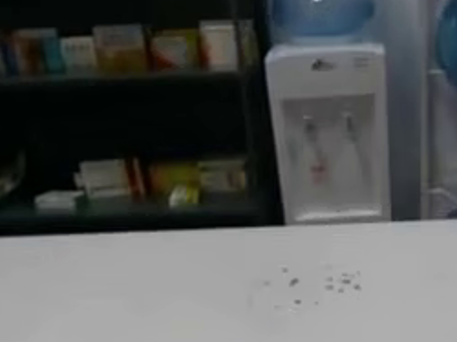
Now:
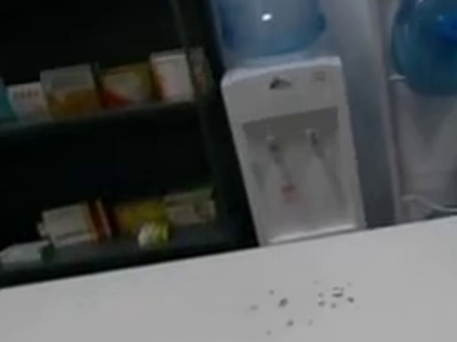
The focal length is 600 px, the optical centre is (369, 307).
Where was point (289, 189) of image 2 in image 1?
[320, 169]
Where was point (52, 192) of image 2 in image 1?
[91, 145]
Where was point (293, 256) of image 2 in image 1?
[310, 239]
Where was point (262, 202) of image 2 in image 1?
[292, 178]
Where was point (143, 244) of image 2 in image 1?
[173, 205]
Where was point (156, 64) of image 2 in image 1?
[204, 32]
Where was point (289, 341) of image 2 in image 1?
[294, 319]
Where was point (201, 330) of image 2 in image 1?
[215, 298]
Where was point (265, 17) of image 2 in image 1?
out of view
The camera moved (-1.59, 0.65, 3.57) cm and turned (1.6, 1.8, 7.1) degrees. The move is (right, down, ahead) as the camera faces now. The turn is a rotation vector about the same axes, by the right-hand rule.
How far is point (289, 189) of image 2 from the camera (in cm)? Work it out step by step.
In image 1: (320, 169)
Lens distortion: small
Corrected for the turn = (320, 169) rotated by (-1.6, -1.8, -7.1) degrees = (286, 194)
Shift in y = 194 - 189 = 5 px, too small to triangulate
Estimated depth ≈ 159.6 cm
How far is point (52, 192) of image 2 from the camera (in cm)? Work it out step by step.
In image 1: (91, 145)
Lens distortion: small
Corrected for the turn = (91, 145) rotated by (-1.6, -1.8, -7.1) degrees = (53, 197)
Shift in y = 197 - 192 = 5 px, too small to triangulate
Estimated depth ≈ 189.4 cm
